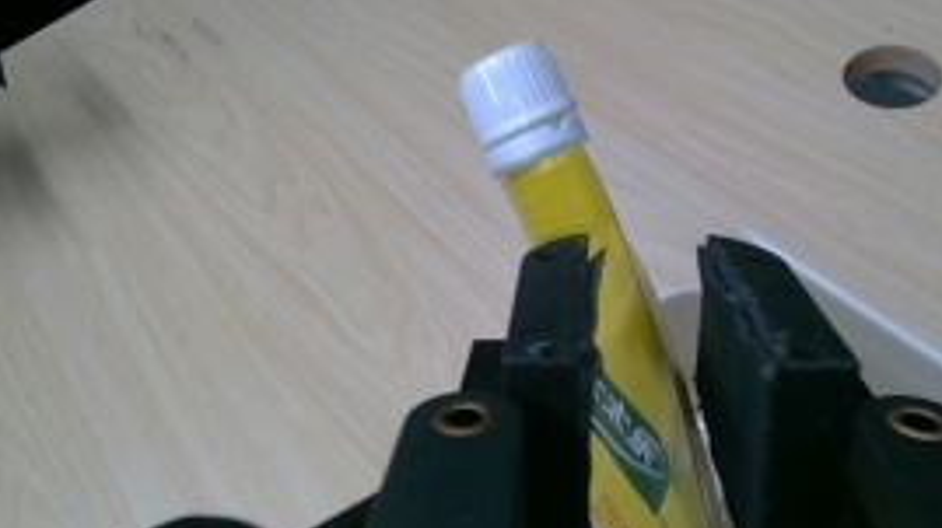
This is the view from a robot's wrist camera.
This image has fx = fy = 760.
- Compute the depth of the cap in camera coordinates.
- 13.0 centimeters.
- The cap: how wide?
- 1.7 centimeters.
